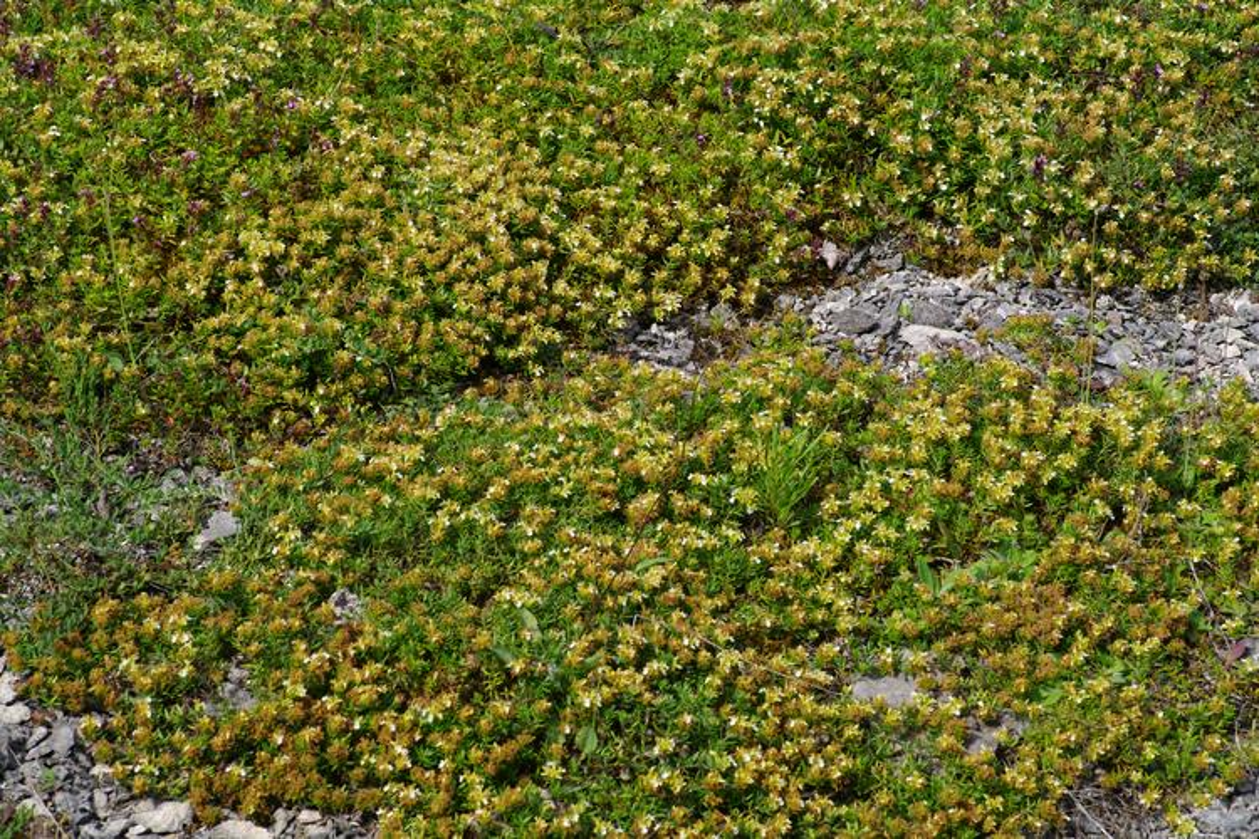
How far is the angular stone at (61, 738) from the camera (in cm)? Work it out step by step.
Endpoints: (62, 723), (62, 758)
Actual size ~ 16.7 cm
Size in pixels = 758 - 723 = 35 px
Focal length ~ 1190 px
Depth = focal length * actual size / size in pixels = 1190 * 16.7 / 35 = 567.8 cm
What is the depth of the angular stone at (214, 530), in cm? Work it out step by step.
Endpoints: (194, 545), (240, 523)
Actual size ~ 28.8 cm
Size in pixels = sqrt((240 - 194)**2 + (545 - 523)**2) = 51 px
Depth = focal length * actual size / size in pixels = 1190 * 28.8 / 51 = 672.0 cm
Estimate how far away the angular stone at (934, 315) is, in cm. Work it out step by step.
Endpoints: (908, 309), (955, 317)
Actual size ~ 33.1 cm
Size in pixels = sqrt((955 - 908)**2 + (317 - 309)**2) = 48 px
Depth = focal length * actual size / size in pixels = 1190 * 33.1 / 48 = 820.6 cm
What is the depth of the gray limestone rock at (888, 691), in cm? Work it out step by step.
Endpoints: (851, 693), (917, 691)
Actual size ~ 35.3 cm
Size in pixels = sqrt((917 - 851)**2 + (693 - 691)**2) = 66 px
Depth = focal length * actual size / size in pixels = 1190 * 35.3 / 66 = 636.5 cm
